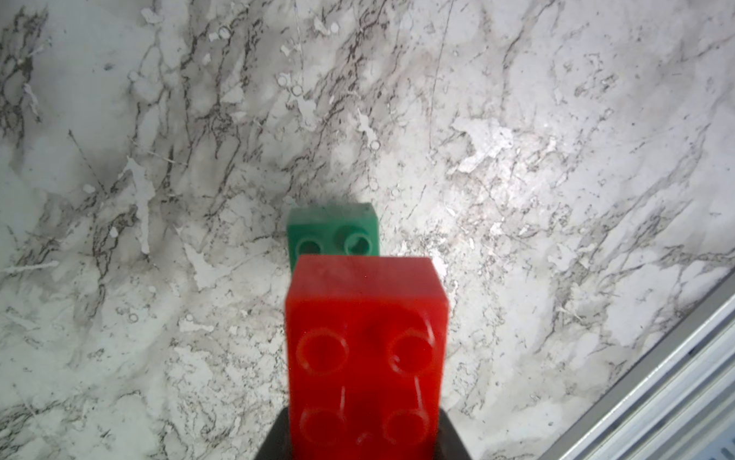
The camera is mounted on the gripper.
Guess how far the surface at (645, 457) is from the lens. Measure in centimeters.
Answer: Approximately 27.9 centimeters.
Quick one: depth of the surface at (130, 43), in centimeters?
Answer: It's roughly 15.9 centimeters from the lens.
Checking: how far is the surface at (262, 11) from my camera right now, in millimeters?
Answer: Roughly 162 millimeters.
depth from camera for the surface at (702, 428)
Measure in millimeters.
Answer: 274 millimeters, roughly.
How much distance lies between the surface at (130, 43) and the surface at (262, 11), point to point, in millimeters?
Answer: About 61 millimeters.
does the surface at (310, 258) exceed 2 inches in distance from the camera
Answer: yes
